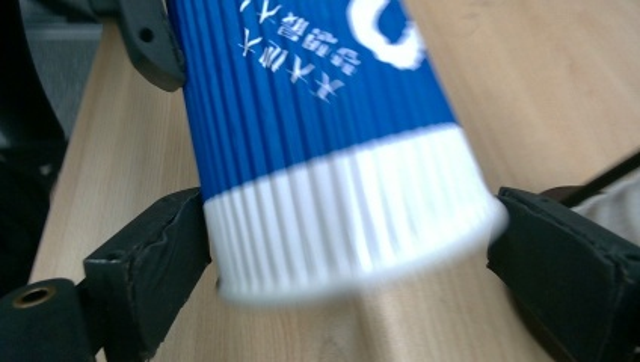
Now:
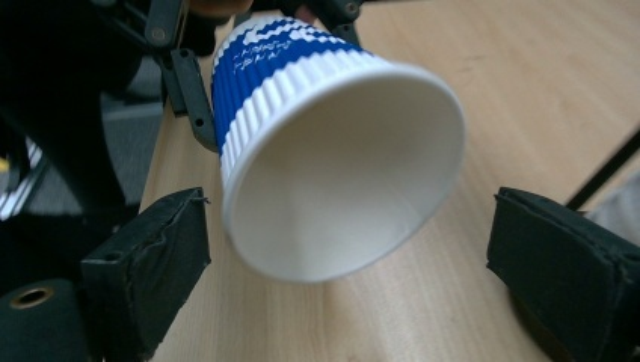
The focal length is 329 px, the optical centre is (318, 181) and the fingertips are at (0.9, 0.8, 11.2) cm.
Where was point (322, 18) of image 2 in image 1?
out of view
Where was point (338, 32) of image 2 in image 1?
out of view
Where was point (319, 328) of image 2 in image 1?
[290, 305]
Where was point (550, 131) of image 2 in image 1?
[555, 96]
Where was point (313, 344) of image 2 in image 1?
[283, 324]
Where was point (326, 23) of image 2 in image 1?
out of view
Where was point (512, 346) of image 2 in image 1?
[502, 330]
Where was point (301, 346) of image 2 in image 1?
[269, 327]
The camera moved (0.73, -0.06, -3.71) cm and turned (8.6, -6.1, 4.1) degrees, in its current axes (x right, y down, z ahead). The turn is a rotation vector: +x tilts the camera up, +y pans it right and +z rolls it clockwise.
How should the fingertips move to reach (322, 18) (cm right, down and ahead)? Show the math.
In image 1: out of view, so can't triangulate
Depth by eye ≈ 15.3 cm
Right of the camera = (x − centre x) × depth / focal length = (322 − 318) × 15.3 / 329 = 0.2 cm
Down from the camera = (y − centre y) × depth / focal length = (18 − 181) × 15.3 / 329 = -7.6 cm
Offset = (right, down, depth) − fingertips = (0.2, -7.6, 15.3) − (0.9, 0.8, 11.2) = (-0.7, -8.4, 4.1) cm
Between the fingers? no
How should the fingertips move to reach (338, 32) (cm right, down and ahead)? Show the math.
In image 1: out of view, so can't triangulate
Depth by eye ≈ 15.2 cm
Right of the camera = (x − centre x) × depth / focal length = (338 − 318) × 15.2 / 329 = 0.9 cm
Down from the camera = (y − centre y) × depth / focal length = (32 − 181) × 15.2 / 329 = -6.9 cm
Offset = (right, down, depth) − fingertips = (0.9, -6.9, 15.2) − (0.9, 0.8, 11.2) = (0.0, -7.7, 4.0) cm
Between the fingers? no
